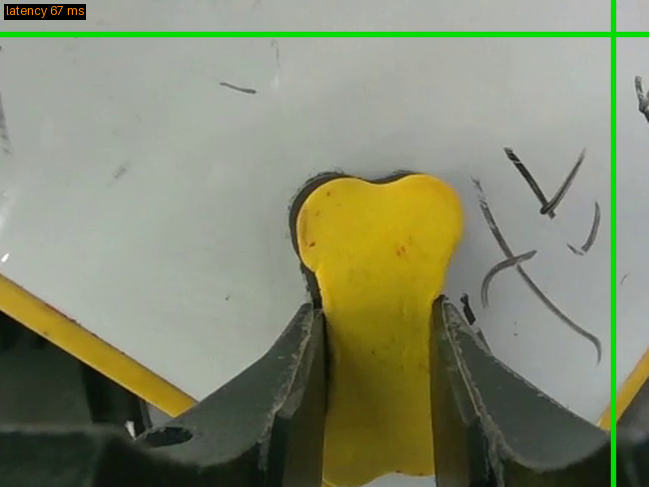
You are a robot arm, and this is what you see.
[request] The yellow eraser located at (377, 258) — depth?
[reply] 0.135m
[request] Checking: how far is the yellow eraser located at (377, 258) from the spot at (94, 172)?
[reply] 0.061m
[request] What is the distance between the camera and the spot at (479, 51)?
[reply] 0.153m
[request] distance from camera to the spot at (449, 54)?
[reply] 0.151m
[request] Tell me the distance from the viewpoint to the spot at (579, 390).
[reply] 0.175m
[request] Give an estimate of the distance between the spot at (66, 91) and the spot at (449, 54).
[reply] 0.085m
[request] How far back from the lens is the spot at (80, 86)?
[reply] 0.131m
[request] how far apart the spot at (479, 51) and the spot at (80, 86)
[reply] 0.091m
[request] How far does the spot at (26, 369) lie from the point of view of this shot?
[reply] 0.271m
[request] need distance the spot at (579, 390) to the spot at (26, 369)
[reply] 0.217m
